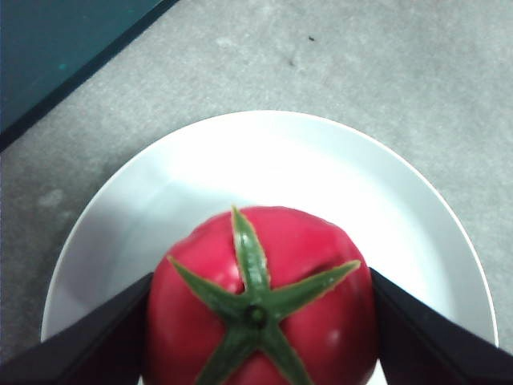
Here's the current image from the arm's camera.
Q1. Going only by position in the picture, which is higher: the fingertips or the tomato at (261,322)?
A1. the fingertips

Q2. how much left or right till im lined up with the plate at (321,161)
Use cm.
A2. 3.0 cm right

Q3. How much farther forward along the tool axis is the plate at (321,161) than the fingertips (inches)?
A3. 3.2 in

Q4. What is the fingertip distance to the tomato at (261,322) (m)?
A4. 0.021 m

